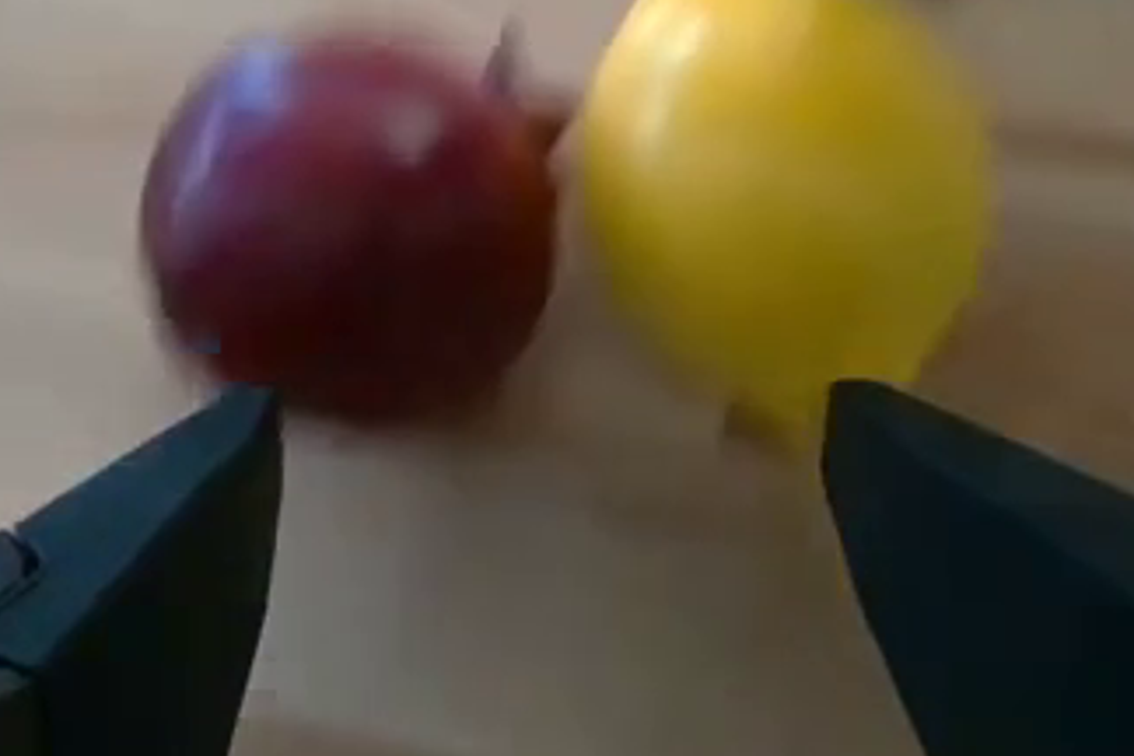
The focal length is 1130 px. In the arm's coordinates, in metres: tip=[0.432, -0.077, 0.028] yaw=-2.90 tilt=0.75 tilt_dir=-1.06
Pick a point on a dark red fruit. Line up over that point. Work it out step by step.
Dark red fruit: at (348, 194)
Going straight down, the gripper lands at: (623, 476)
Offset right in the picture ≈ -0.022 m
Offset up in the picture ≈ 0.023 m
Picture right, in the arm's axes = (cos(yaw), sin(yaw)) = (cos(-2.90), sin(-2.90)) = (-0.971, -0.239)
Picture up, in the arm's axes = (-sin(yaw), cos(yaw)) = (0.239, -0.971)
Move = offset right × picture right + offset up × picture up = -0.022 × (-0.971, -0.239) + 0.023 × (0.239, -0.971) = (0.027, -0.017) m
Goal = tip + move = (0.432, -0.077) + (0.027, -0.017) = (0.459, -0.094) m
Distance to move = √(0.027² + (-0.017)²) = 0.032 m
Lined up before moving (within 0.02 m)? 0.032 ≥ 0.02, so no
